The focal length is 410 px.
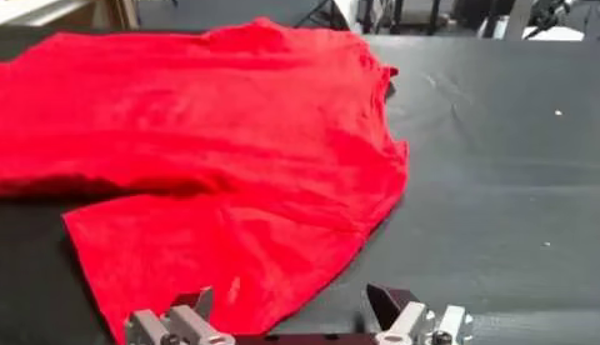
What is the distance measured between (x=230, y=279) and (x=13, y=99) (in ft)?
1.112

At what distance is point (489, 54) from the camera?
0.566m

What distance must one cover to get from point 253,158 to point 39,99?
251 mm

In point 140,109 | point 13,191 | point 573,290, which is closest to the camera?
point 573,290

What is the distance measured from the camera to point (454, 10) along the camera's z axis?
362.9cm

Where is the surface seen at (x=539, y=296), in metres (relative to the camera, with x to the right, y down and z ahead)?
(0.141, 0.074, 0.248)

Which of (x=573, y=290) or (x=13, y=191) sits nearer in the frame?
(x=573, y=290)

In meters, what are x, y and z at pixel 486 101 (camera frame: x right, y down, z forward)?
(0.196, -0.074, 0.451)

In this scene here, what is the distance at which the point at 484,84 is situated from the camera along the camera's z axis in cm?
48.7

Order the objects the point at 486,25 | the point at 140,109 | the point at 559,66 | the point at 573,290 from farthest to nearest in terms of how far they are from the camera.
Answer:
the point at 486,25, the point at 559,66, the point at 140,109, the point at 573,290

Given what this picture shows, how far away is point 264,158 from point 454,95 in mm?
237

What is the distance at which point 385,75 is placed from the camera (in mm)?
485

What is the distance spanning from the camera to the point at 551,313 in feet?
0.782

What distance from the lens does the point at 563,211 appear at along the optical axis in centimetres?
30.9

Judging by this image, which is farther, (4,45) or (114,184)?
(4,45)

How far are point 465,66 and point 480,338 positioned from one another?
0.389 meters

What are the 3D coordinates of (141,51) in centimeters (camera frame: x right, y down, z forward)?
(-20.4, -15.5, 52.4)

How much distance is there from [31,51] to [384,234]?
50.4cm

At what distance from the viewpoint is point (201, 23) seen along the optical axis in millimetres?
3535

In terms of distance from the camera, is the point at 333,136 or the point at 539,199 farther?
the point at 333,136

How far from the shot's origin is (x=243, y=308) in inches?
9.13

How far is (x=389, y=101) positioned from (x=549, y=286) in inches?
9.65

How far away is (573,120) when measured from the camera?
42.3 centimetres
